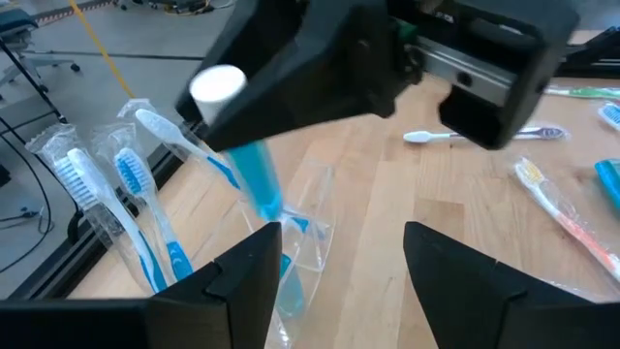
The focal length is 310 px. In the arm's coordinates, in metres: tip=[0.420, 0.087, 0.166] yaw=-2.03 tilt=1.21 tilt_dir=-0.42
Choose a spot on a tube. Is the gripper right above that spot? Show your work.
Tube: at (259, 179)
Going straight down, the gripper lands: below the picture
Error right in the picture ≈ -0.039 m
Error up in the picture ≈ 0.050 m
Picture right, in the arm's axes = (cos(yaw), sin(yaw)) = (cos(-2.03), sin(-2.03)) = (-0.443, -0.896)
Picture up, in the arm's axes = (-sin(yaw), cos(yaw)) = (0.896, -0.443)
Move = error right · picture right + error up · picture up = -0.039 · (-0.443, -0.896) + 0.050 · (0.896, -0.443) = (0.062, 0.013) m
Goal = tip + move = (0.420, 0.087) + (0.062, 0.013) = (0.482, 0.100) m
Length of the move = √(0.062² + 0.013²) = 0.063 m
Lined up (within 0.02 m)? 0.063 ≥ 0.02, so no
